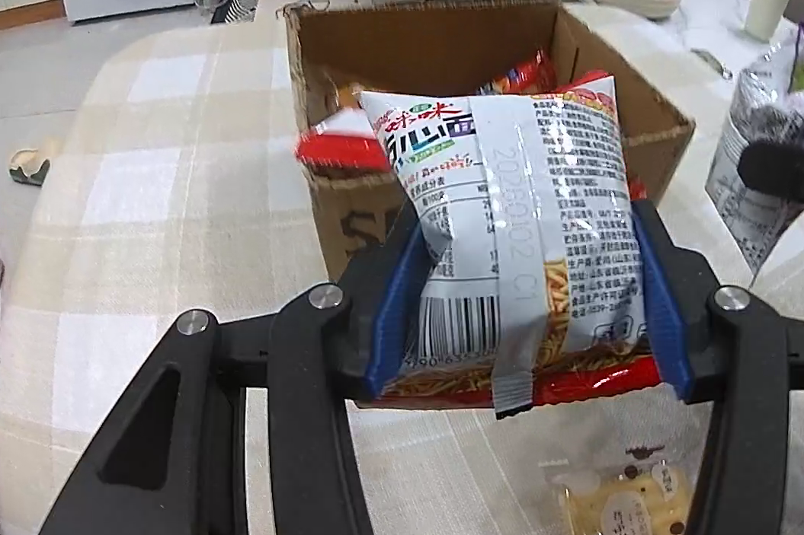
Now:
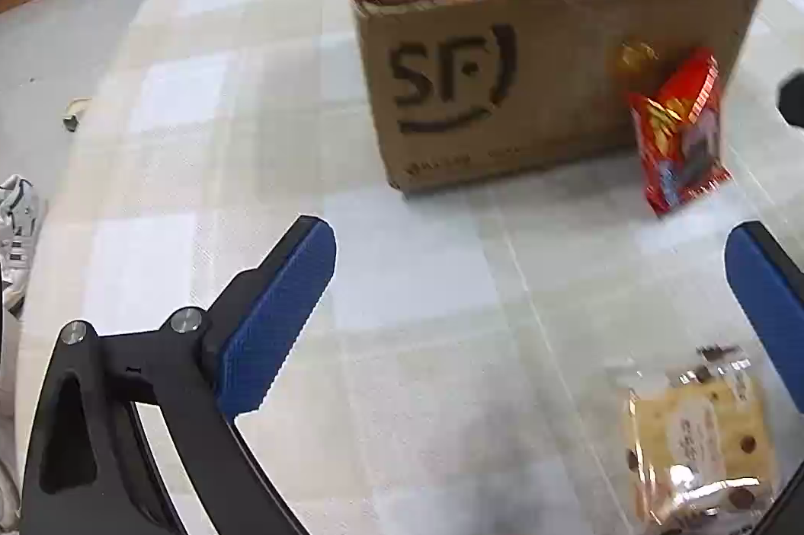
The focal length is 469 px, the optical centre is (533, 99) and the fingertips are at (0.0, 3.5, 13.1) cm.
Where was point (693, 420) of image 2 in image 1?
[625, 511]
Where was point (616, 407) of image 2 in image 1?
[553, 501]
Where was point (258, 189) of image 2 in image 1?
[214, 298]
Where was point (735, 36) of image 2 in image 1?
[665, 175]
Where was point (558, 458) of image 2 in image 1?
out of view
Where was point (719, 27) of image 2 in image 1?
[649, 169]
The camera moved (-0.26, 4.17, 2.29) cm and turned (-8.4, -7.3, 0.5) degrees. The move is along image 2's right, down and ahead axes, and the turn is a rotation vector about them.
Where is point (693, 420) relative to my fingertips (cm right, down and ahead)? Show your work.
Match in image 1: (625, 511)
Lens distortion: too large to triangulate
Depth by eye ≈ 16.7 cm
Right of the camera ≈ 7.3 cm
Down from the camera ≈ 14.6 cm
Offset = (right, down, depth) - fingertips = (7.3, 14.6, 16.7) - (0.0, 3.5, 13.1) = (7.3, 11.1, 3.6) cm
Between the fingers? no
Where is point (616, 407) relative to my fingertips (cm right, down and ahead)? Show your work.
Match in image 1: (553, 501)
Lens distortion: too large to triangulate
Depth by eye ≈ 20.4 cm
Right of the camera ≈ 4.3 cm
Down from the camera ≈ 16.1 cm
Offset = (right, down, depth) - fingertips = (4.3, 16.1, 20.4) - (0.0, 3.5, 13.1) = (4.3, 12.6, 7.3) cm
Between the fingers? no
